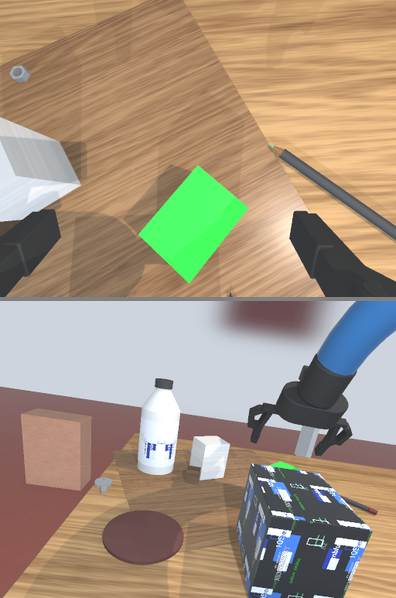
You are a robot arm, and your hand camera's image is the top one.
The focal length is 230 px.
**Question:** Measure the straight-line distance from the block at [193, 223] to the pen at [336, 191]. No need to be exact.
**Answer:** 0.11 m.

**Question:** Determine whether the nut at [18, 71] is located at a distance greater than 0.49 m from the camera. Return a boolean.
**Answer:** False

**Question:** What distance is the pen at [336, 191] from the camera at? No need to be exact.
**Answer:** 0.17 m.

